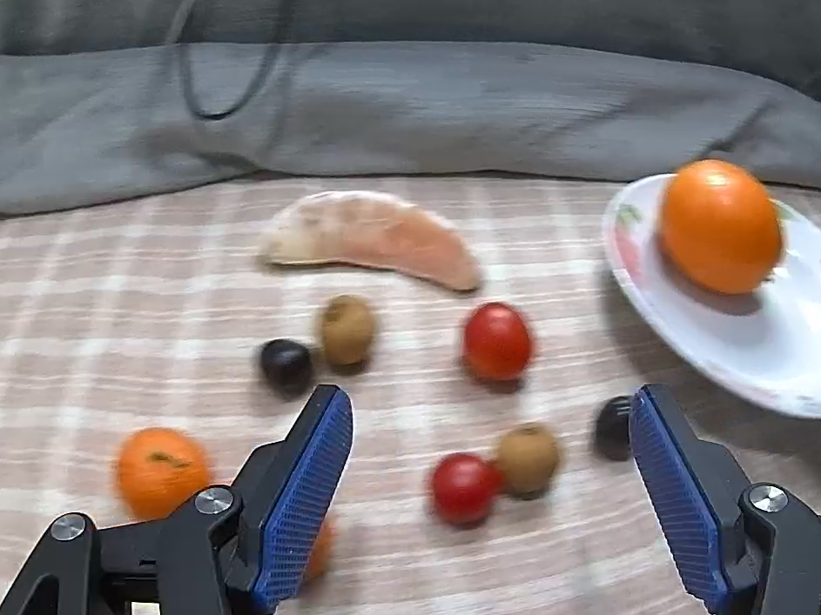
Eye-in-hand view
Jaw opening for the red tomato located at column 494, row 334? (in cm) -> 2.7 centimeters
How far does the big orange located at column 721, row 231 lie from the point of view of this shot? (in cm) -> 24.8 centimeters
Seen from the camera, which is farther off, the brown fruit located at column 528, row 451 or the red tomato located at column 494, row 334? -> The red tomato
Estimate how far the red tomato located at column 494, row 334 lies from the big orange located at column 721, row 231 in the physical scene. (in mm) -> 126 millimeters
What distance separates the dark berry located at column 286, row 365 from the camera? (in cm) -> 19.3 centimeters
